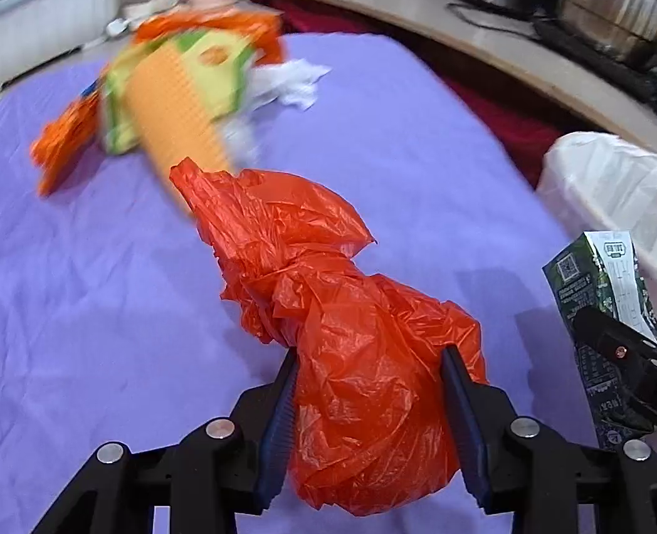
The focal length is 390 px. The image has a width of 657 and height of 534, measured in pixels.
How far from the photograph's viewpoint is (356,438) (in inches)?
3.79

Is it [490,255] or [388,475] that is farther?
[490,255]

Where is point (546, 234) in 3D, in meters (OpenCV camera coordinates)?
(0.194, -0.029, 0.305)

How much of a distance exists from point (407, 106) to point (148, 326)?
14.06 inches

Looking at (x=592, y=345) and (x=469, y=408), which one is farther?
(x=592, y=345)

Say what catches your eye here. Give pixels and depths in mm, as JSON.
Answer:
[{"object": "orange plastic bag", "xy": [345, 349], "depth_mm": 105}, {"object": "worktop", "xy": [57, 324], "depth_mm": 211}]

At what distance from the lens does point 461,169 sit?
1.142 feet

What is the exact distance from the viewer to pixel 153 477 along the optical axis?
67 millimetres

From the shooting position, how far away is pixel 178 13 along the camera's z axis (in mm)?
268

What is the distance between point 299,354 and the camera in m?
0.109

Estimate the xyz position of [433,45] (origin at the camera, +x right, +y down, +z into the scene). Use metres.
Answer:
(0.193, -0.427, 0.635)

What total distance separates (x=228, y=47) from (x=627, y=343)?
0.325 metres

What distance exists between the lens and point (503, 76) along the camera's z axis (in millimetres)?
581

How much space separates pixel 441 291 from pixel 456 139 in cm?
20.9

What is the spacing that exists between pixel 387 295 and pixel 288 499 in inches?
4.82

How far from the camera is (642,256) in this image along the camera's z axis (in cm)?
25.6

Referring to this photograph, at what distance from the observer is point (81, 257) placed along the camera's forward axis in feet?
0.801

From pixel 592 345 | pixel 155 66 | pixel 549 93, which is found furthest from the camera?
pixel 549 93
